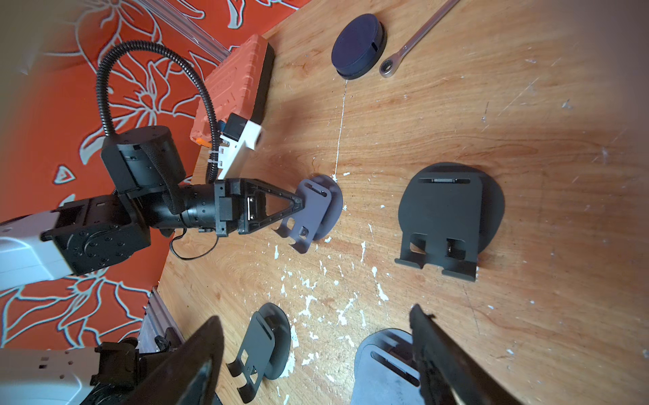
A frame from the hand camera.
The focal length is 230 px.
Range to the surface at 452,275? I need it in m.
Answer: Approximately 0.179 meters.
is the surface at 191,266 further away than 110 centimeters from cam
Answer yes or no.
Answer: No.
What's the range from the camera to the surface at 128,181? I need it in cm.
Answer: Estimated at 23.8 centimeters.
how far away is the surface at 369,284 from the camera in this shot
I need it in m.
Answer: 0.243 meters from the camera.
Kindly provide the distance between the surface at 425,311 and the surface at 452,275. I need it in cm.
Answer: Estimated: 4.5 centimeters.
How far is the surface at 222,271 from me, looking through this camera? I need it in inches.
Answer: 17.5 inches from the camera.
